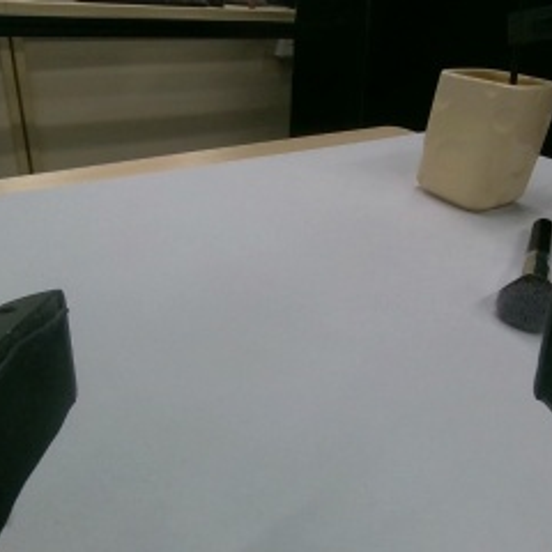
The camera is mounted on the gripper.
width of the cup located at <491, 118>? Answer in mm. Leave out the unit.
96
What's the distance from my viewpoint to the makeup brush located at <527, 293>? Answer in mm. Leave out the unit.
289
